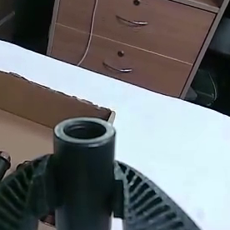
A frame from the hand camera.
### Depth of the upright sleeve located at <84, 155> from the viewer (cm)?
Depth: 12.7 centimeters.

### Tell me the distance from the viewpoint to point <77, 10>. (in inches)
Approximately 62.8 inches.

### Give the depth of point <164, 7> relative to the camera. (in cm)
The depth is 153.2 centimeters.

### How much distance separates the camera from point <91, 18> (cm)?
161.0 centimeters, roughly.

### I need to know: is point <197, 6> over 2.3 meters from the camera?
No

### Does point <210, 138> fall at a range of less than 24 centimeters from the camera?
No

